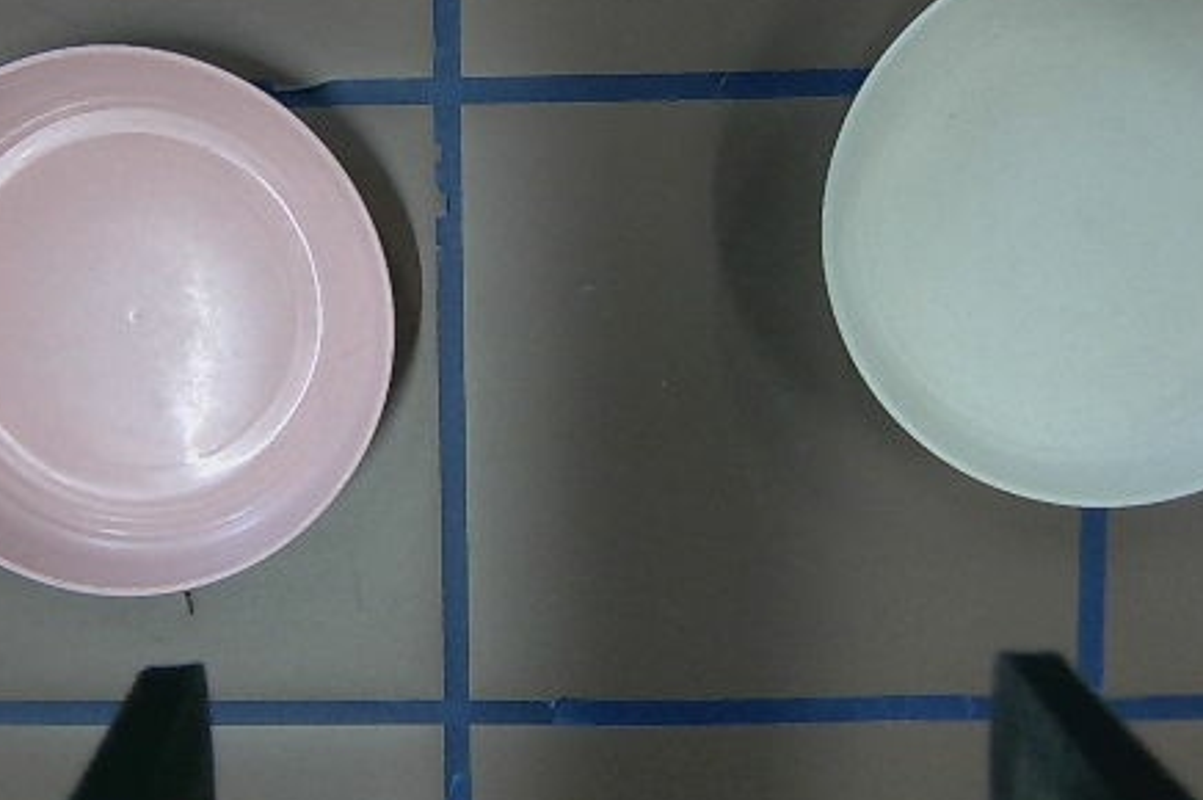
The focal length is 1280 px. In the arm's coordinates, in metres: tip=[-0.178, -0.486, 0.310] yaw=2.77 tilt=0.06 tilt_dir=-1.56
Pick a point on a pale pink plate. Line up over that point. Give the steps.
Pale pink plate: at (120, 304)
Spot straight below the gripper: (554, 333)
Error right in the picture ~ -0.165 m
Error up in the picture ~ 0.015 m
Picture right, in the arm's axes = (cos(yaw), sin(yaw)) = (cos(2.77), sin(2.77)) = (-0.932, 0.363)
Picture up, in the arm's axes = (-sin(yaw), cos(yaw)) = (-0.363, -0.932)
Move = error right * picture right + error up * picture up = -0.165 * (-0.932, 0.363) + 0.015 * (-0.363, -0.932) = (0.148, -0.074) m
Target = tip + move = (-0.178, -0.486) + (0.148, -0.074) = (-0.030, -0.560) m
Distance to move = sqrt(0.148**2 + (-0.074)**2) = 0.165 m
Already lined up (within 0.02 m)? 0.165 >= 0.02, so no
